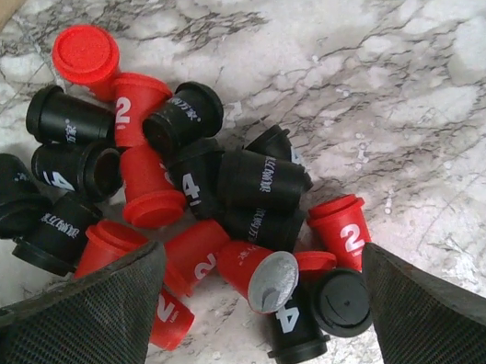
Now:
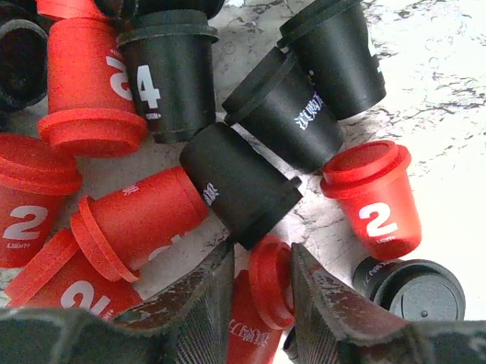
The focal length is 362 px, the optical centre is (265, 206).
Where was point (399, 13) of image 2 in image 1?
[334, 119]
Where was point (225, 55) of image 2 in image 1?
hidden
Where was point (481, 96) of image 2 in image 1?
[399, 162]
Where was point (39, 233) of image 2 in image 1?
hidden
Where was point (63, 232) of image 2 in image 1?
hidden
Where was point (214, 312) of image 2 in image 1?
on the gripper
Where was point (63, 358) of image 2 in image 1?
on the gripper
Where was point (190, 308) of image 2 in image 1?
on the gripper
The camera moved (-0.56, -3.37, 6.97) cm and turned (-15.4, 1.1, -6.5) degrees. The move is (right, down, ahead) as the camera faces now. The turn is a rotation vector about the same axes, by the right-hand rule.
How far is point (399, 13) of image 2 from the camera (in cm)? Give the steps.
Same point in image 1: (334, 119)
Lens distortion: small
With the camera's turn undone = (334, 119) rotated by (15.4, -1.1, 6.5) degrees = (350, 16)
Parallax in x = 350 − 399 = -49 px
Pixels from centre = 350 − 265 = 85 px
Depth = (focal length × move right − pixels from centre × move ahead) / parallax = (362 × (-0.56) − 85 × 6.97) / (-49) = (-202.72 − 592.45) / (-49) = -795.17 / (-49) = 16.2 cm
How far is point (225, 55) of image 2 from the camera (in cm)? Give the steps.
Same point in image 1: hidden, so can't triangulate
Depth ≈ 15.1 cm
